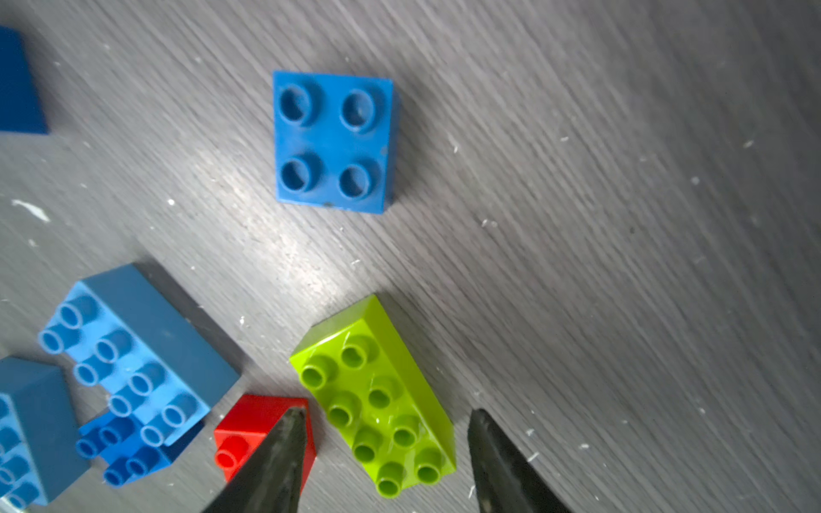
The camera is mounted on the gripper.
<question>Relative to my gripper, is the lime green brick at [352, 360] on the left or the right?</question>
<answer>left</answer>
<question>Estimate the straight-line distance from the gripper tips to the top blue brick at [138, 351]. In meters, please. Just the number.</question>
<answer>0.101</answer>
